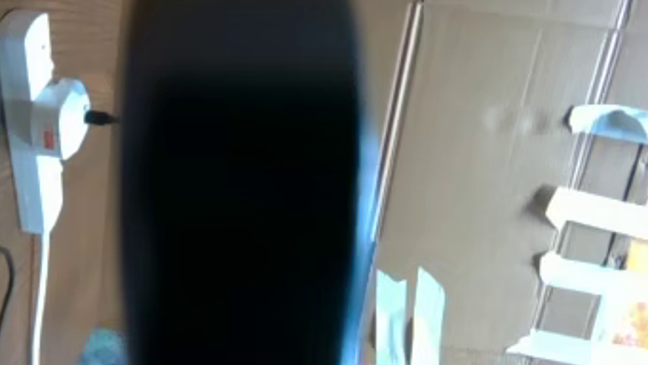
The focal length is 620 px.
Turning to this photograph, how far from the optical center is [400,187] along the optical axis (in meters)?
1.023

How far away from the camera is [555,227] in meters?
1.074

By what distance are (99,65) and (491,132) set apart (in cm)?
60.4

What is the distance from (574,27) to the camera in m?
0.999

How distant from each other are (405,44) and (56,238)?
0.591 metres

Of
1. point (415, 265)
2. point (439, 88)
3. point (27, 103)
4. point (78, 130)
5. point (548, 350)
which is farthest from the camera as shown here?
point (548, 350)

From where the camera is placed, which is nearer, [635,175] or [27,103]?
[27,103]

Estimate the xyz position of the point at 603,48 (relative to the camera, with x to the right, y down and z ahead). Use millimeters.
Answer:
(415, -202, 1013)

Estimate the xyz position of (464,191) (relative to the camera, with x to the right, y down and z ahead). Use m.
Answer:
(0.219, 0.015, 1.037)

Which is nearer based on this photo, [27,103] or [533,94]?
[27,103]

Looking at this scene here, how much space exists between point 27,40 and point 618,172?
3.062ft

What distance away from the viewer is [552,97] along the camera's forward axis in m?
1.020

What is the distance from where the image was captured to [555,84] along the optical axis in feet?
3.332

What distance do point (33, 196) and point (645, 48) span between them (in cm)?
91.9

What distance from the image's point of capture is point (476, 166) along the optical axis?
3.379ft

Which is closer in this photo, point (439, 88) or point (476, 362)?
point (439, 88)

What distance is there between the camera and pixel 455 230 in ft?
3.453

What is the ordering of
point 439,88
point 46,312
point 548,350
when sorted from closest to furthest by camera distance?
1. point 46,312
2. point 439,88
3. point 548,350

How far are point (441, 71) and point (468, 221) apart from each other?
248 mm

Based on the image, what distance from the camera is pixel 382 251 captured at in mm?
1048

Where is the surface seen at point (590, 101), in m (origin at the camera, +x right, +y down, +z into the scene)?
(0.403, -0.124, 1.029)

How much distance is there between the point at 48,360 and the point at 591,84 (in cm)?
88.0

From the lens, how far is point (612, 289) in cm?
111.7
